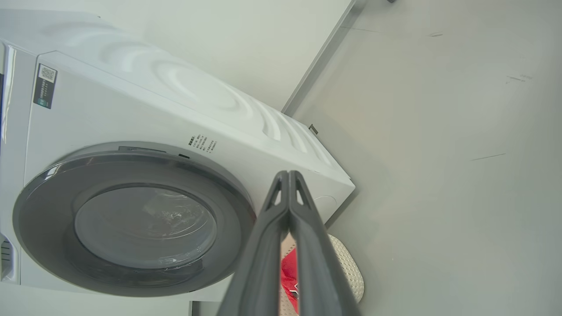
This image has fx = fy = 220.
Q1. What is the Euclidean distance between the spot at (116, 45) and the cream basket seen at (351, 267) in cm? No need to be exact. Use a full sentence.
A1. The estimated distance from the cream basket seen at (351, 267) to the spot at (116, 45) is 75 centimeters.

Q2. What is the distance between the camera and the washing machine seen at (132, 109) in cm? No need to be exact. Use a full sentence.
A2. The washing machine seen at (132, 109) lies at roughly 35 centimeters from the camera.

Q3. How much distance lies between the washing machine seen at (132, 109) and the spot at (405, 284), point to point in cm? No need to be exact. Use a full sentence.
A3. The vector from the washing machine seen at (132, 109) to the spot at (405, 284) has a length of 61 centimeters.

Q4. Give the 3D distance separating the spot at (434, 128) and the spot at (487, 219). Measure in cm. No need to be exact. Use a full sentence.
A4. The distance separating the spot at (434, 128) and the spot at (487, 219) is roughly 23 centimeters.

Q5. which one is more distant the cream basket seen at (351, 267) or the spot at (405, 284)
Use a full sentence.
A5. For the cream basket seen at (351, 267) versus the spot at (405, 284), the deeper object is the cream basket seen at (351, 267).

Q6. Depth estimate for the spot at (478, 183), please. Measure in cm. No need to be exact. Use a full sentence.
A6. From the lens, the spot at (478, 183) is about 39 centimeters away.

